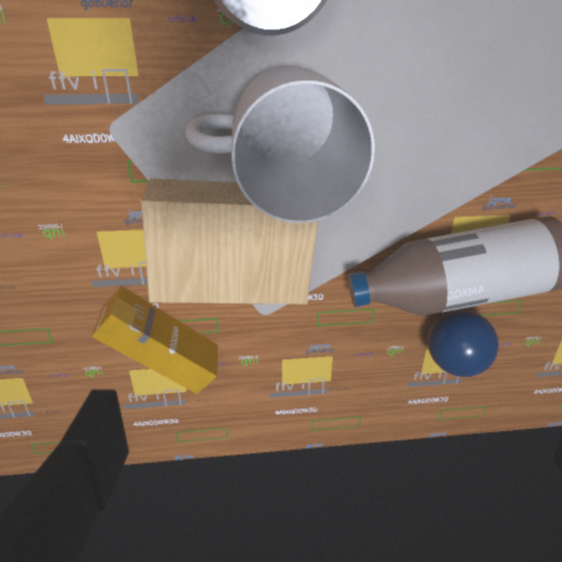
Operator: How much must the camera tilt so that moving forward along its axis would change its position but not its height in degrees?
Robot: around 57°
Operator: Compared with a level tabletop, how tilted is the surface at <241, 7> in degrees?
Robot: around 0°
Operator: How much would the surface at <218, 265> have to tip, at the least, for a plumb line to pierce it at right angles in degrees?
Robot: around 0°
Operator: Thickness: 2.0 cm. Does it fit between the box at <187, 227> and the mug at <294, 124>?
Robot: no
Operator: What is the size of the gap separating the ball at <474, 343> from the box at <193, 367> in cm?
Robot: around 21.0 cm
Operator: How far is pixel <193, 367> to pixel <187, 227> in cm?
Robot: around 14.1 cm
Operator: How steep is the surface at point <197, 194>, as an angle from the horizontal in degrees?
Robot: around 90°
